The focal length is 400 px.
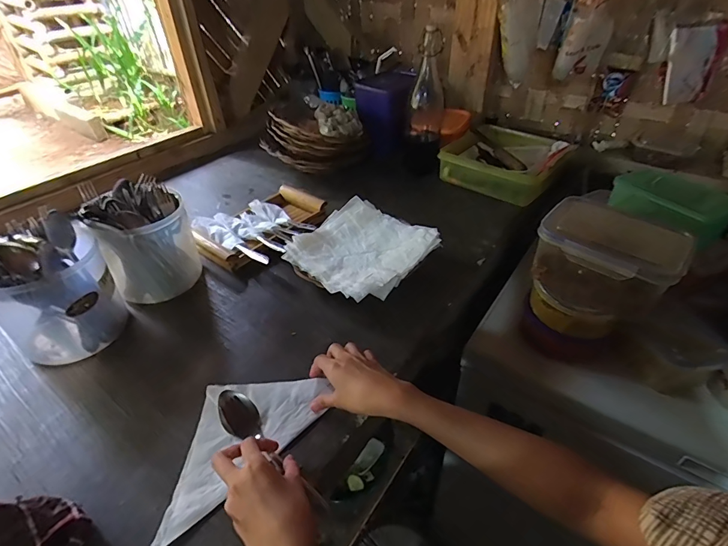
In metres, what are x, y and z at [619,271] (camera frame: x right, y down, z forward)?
(0.330, -0.002, 0.520)

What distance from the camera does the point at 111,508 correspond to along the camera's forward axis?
402mm

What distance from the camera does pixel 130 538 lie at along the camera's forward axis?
1.256 feet

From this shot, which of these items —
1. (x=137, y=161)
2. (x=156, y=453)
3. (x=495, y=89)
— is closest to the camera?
(x=156, y=453)

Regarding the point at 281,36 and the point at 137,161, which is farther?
the point at 281,36

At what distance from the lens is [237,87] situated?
46.25 inches

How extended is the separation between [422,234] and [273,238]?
267mm

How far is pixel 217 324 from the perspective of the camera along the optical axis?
607 millimetres

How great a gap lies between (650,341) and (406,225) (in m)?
0.417

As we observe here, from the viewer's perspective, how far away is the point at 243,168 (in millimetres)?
1033

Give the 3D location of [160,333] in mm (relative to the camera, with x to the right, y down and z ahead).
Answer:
(-299, 90, 591)

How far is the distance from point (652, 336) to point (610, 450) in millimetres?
188

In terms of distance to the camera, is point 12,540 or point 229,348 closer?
point 12,540

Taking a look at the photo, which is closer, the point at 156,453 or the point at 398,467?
the point at 156,453

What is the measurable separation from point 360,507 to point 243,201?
0.702m

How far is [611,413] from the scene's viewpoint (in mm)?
591

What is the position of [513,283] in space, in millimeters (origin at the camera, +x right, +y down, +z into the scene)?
(276, 19, 745)

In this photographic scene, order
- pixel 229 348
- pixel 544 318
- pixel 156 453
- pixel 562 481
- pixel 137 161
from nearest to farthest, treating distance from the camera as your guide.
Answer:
pixel 562 481 → pixel 156 453 → pixel 229 348 → pixel 544 318 → pixel 137 161

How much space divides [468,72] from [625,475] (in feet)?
3.086

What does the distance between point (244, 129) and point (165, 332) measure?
2.269ft

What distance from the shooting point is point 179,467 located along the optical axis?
0.435m

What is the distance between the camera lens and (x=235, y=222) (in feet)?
2.559

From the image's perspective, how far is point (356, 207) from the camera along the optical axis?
0.774 m
